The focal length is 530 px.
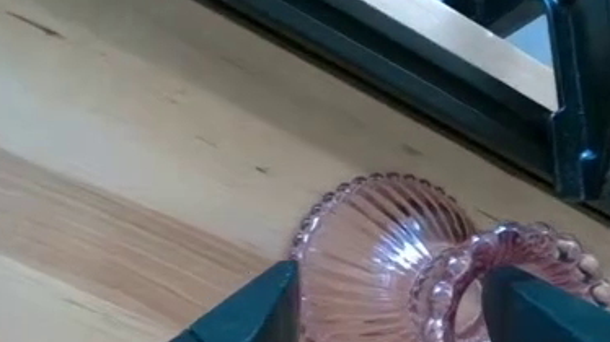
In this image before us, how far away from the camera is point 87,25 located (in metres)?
0.167

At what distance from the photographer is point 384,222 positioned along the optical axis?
0.522ft

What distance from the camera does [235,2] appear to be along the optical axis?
6.39 inches

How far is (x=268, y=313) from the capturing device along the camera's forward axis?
3.10 inches

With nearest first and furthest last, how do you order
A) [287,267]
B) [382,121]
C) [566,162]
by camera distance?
[287,267] → [566,162] → [382,121]

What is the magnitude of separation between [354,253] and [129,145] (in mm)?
76

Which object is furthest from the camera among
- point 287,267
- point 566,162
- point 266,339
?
point 566,162

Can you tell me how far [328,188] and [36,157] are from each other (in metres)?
0.088

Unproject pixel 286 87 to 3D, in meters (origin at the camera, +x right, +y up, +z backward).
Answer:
(-0.006, 0.027, -0.173)

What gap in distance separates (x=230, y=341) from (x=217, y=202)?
0.100m

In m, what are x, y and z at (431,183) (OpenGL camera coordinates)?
(0.043, -0.004, -0.175)

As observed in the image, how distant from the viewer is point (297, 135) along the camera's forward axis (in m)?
0.172

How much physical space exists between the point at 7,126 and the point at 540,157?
162 millimetres

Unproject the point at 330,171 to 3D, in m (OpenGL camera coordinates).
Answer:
(0.009, 0.000, -0.172)

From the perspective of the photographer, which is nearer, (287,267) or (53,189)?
(287,267)

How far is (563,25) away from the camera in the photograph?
15.4cm

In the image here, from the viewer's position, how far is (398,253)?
0.505 ft

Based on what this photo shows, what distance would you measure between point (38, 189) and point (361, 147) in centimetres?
9.8

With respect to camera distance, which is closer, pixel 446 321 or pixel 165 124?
pixel 446 321

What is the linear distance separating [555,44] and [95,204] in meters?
0.146

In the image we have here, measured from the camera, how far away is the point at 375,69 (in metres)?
0.160

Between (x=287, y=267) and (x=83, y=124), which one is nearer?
(x=287, y=267)

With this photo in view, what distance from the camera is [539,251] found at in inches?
4.49
